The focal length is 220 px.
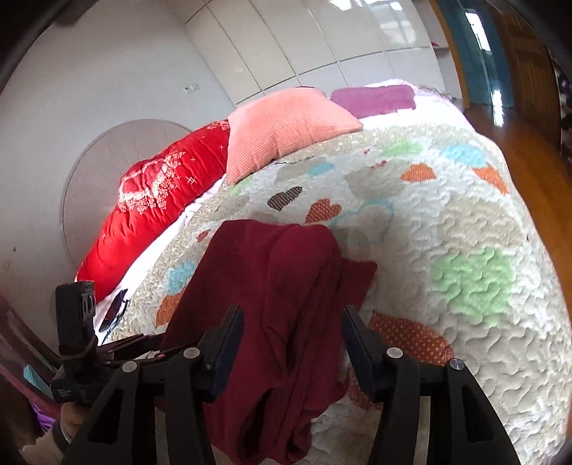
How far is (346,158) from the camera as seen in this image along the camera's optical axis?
0.418 meters

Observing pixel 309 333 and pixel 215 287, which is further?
pixel 215 287

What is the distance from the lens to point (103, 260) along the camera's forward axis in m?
0.566

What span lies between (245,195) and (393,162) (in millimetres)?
345

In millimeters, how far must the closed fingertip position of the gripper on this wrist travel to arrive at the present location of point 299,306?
54

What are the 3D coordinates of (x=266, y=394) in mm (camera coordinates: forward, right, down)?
(147, -16, 112)

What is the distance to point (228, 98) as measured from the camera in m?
2.066

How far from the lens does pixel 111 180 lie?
46.64 inches

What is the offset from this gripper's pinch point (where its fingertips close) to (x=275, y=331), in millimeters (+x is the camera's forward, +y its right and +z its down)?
(37, -10, 26)

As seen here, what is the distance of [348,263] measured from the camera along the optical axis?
236 mm

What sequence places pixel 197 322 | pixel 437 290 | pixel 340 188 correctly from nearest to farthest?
1. pixel 437 290
2. pixel 197 322
3. pixel 340 188

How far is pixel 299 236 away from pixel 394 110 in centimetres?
58.8

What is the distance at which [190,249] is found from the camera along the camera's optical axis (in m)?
0.456

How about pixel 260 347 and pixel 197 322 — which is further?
pixel 197 322

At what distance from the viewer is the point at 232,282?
0.831 ft

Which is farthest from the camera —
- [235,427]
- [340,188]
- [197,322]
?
[340,188]

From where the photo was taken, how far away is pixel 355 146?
1.446ft

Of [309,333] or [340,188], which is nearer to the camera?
[309,333]

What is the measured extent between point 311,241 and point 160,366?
0.571 ft

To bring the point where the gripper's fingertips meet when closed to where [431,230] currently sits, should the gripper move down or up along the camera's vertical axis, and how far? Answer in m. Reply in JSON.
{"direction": "up", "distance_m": 0.060}

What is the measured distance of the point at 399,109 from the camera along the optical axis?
504mm

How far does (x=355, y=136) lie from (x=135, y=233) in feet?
2.377

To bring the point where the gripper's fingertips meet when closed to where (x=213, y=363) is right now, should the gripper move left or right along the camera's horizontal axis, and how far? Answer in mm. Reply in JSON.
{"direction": "left", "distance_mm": 28}

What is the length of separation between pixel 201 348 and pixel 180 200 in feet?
2.399

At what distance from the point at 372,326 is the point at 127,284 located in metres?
0.705

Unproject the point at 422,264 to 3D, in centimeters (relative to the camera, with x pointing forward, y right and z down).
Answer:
(19.8, 14.0, 1.4)

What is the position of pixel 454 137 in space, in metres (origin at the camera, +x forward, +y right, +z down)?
(0.320, 0.353, -0.238)
